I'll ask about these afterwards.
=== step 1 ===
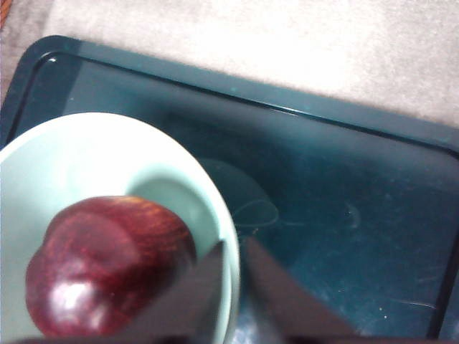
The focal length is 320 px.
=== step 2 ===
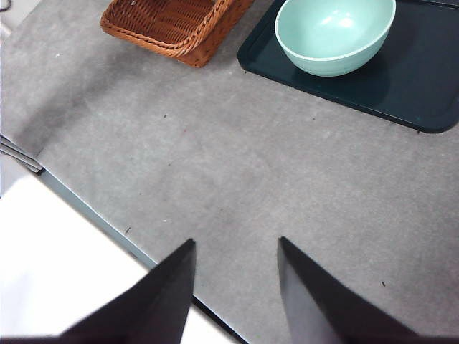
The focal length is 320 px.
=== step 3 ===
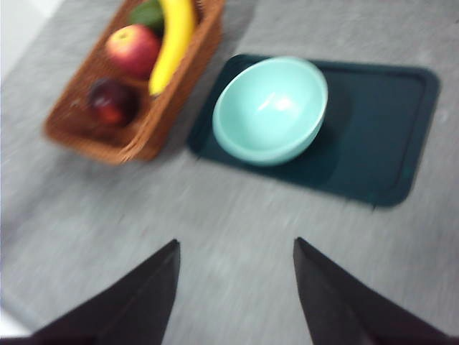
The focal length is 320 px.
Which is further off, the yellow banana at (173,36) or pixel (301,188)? yellow banana at (173,36)
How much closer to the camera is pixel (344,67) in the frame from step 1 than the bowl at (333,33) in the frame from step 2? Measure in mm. 228
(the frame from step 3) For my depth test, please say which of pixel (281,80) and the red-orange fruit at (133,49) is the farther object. red-orange fruit at (133,49)
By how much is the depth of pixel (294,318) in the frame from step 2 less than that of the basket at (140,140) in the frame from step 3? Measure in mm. 283
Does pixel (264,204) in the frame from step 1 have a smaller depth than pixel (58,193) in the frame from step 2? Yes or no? Yes
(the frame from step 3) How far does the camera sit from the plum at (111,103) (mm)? 439
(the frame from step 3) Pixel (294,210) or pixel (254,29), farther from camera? pixel (254,29)
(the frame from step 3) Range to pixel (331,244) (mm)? 315
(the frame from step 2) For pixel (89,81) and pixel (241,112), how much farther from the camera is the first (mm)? 125
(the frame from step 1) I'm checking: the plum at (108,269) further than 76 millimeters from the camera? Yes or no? Yes
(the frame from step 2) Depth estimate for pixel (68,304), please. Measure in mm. 365
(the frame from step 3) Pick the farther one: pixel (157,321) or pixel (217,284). pixel (217,284)
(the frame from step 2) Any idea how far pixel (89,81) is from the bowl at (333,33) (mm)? 376
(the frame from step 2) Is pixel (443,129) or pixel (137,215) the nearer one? pixel (443,129)
